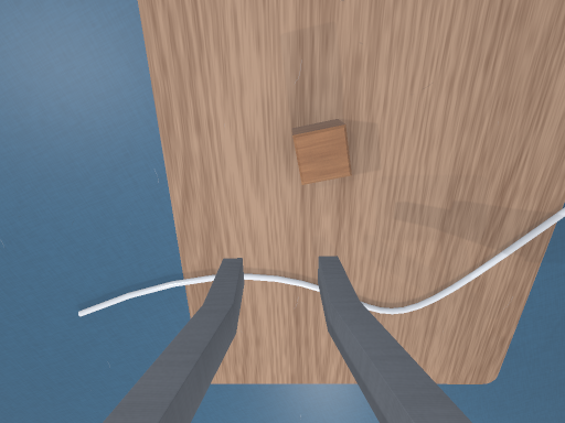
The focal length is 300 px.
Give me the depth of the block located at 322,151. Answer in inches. 7
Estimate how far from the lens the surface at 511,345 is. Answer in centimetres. 29
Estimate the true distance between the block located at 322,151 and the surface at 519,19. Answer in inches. 6
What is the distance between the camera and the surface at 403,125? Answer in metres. 0.21
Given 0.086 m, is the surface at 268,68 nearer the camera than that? No.
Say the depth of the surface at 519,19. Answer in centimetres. 19
